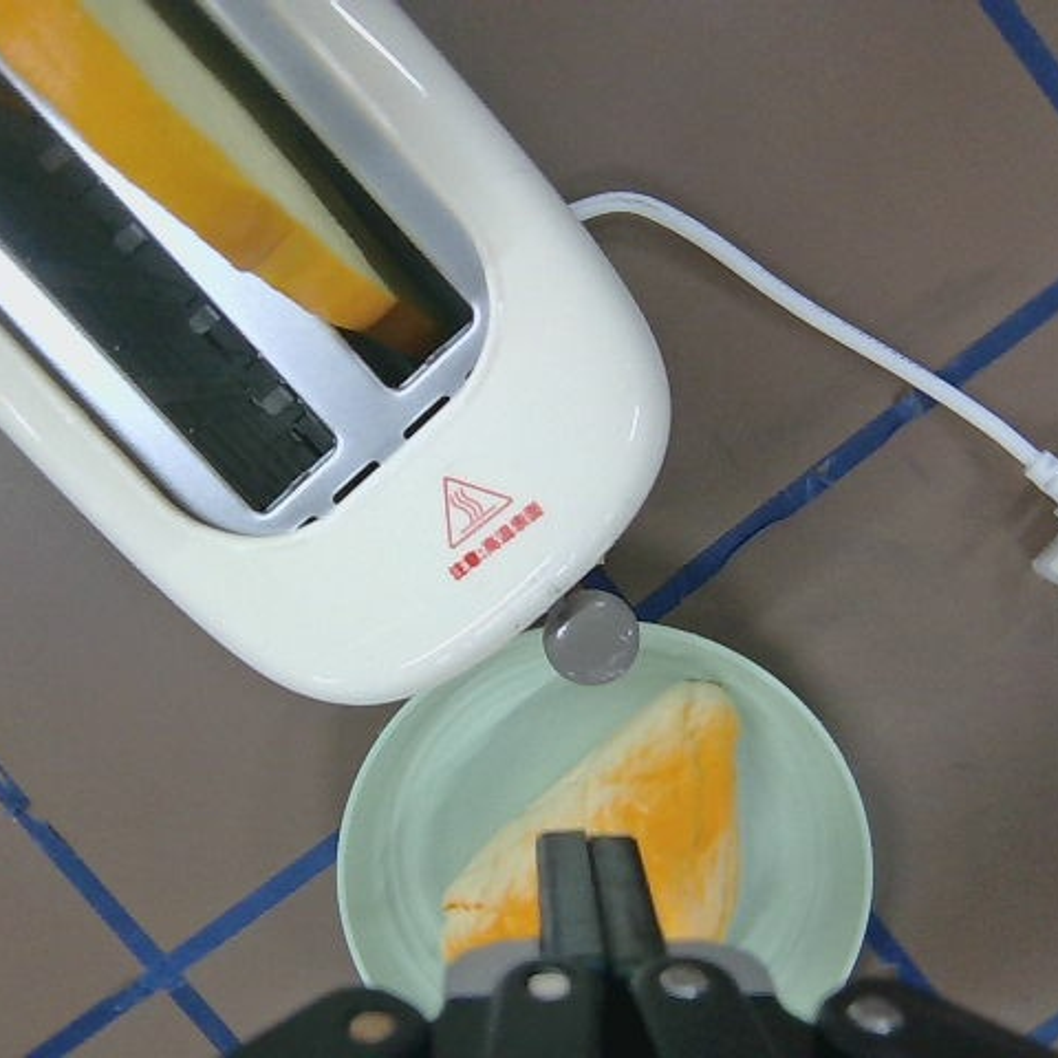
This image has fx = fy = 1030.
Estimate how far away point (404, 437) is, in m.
0.23
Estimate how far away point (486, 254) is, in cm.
21.7
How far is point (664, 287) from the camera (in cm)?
37.2
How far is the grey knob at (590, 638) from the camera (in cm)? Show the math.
Physical size ≈ 2.4 cm
Edges: (550, 665), (631, 611)
Size in the image = √((631 − 550)² + (665 − 611)²) = 97 px
Depth = focal length × physical size ÷ size in the image = 1030 × 2.4 ÷ 97 = 25.5 cm
